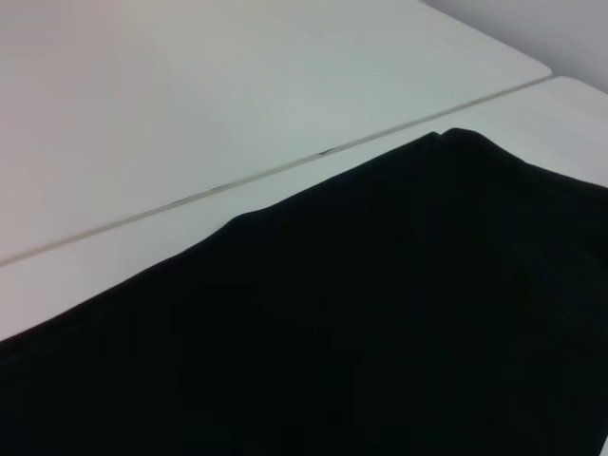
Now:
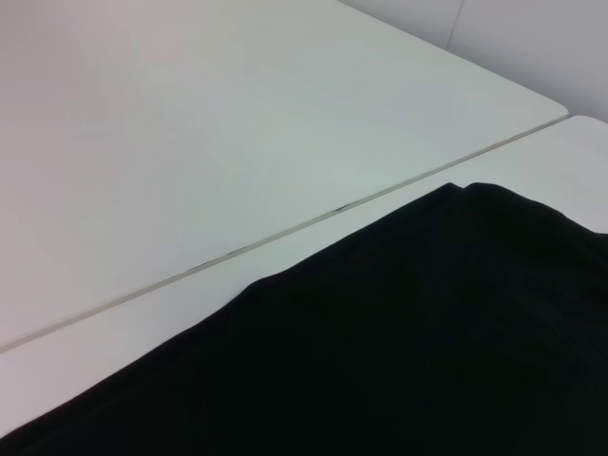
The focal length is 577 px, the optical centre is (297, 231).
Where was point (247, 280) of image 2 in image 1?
[229, 215]
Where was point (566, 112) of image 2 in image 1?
[550, 72]
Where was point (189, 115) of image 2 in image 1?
[172, 56]
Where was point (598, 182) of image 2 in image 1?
[579, 138]
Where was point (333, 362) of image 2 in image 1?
[316, 291]
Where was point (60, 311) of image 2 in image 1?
[40, 235]
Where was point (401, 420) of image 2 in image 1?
[381, 345]
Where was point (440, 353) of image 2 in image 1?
[420, 287]
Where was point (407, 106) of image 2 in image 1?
[393, 59]
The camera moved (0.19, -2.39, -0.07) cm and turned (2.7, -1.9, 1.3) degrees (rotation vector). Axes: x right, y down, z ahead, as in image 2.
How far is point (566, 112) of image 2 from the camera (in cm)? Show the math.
Match in image 1: (550, 72)
Lens distortion: small
Without the rotation = (550, 72) rotated by (-2.7, 1.9, -1.3) degrees = (567, 93)
Shift in y = 93 - 112 = -19 px
Pixels from centre = 93 - 231 = -138 px
Depth = (focal length · move down - pixels from centre · move ahead) / shift = (577 · (-2.39) - (-138) · (-0.07)) / (-19) = (-1379.03 - 9.66) / (-19) = -1388.69 / (-19) = 73.1 cm
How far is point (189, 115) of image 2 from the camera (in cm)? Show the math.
Match in image 1: (172, 56)
Lens distortion: small
Without the rotation = (172, 56) rotated by (-2.7, 1.9, -1.3) degrees = (190, 89)
Shift in y = 89 - 115 = -26 px
Pixels from centre = 89 - 231 = -142 px
Depth = (focal length · move down - pixels from centre · move ahead) / shift = (577 · (-2.39) - (-142) · (-0.07)) / (-26) = (-1379.03 - 9.94) / (-26) = -1388.97 / (-26) = 53.4 cm
